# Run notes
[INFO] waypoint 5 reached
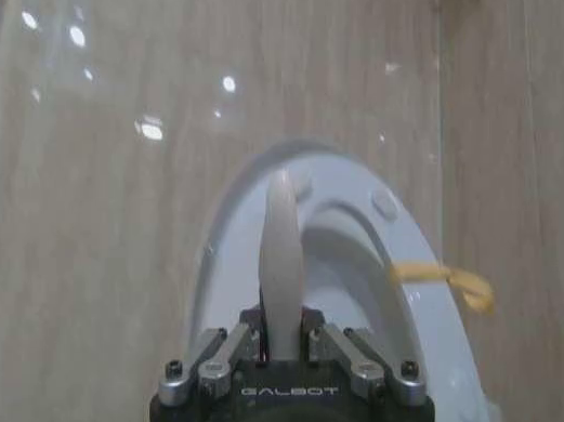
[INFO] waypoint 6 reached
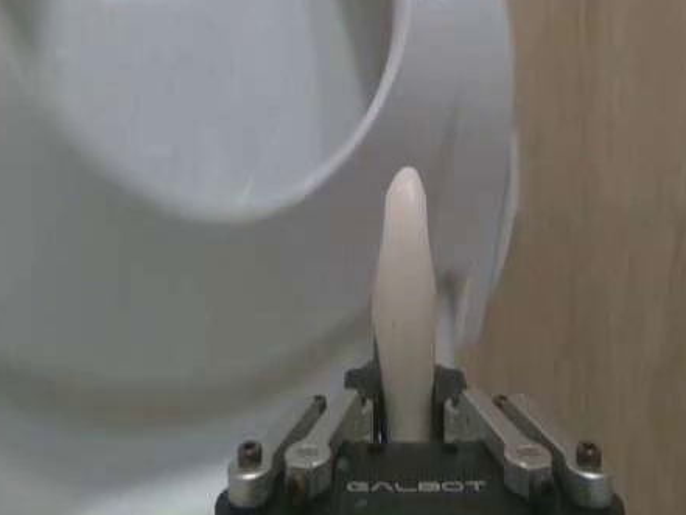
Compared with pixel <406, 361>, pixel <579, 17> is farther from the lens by 46 centimetres.
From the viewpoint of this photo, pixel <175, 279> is 20 centimetres away.
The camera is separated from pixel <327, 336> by 24 centimetres.
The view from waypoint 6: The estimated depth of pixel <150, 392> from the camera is 21 centimetres.
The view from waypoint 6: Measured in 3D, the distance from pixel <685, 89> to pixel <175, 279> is 61 centimetres.
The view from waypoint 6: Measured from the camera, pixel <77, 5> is 26 centimetres away.
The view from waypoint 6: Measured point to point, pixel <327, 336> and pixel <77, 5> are 18 centimetres apart.
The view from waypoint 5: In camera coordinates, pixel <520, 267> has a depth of 76 centimetres.
